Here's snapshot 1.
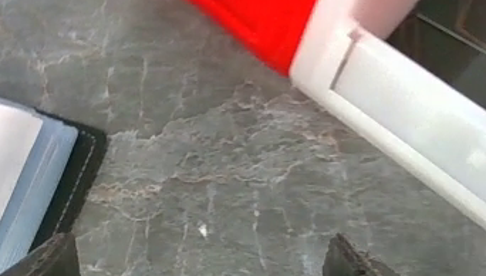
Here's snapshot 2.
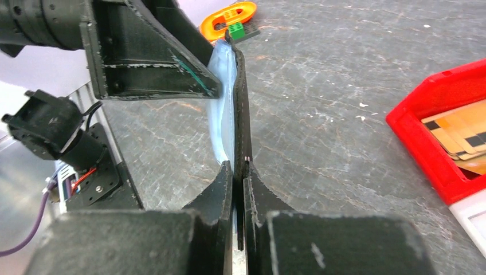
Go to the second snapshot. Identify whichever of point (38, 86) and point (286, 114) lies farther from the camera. Point (38, 86)
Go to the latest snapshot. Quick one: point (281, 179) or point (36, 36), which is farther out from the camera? Point (281, 179)
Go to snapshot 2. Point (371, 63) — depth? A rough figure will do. 41 cm
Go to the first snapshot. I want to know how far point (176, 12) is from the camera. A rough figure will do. 25 cm
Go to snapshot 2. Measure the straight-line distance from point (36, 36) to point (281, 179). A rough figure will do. 29 cm
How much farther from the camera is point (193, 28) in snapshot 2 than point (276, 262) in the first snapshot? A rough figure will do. 4 cm
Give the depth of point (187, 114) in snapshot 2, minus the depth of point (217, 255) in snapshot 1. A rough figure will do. 26 cm
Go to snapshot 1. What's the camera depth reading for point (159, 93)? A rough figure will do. 24 cm
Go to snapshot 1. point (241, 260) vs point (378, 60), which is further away Point (241, 260)
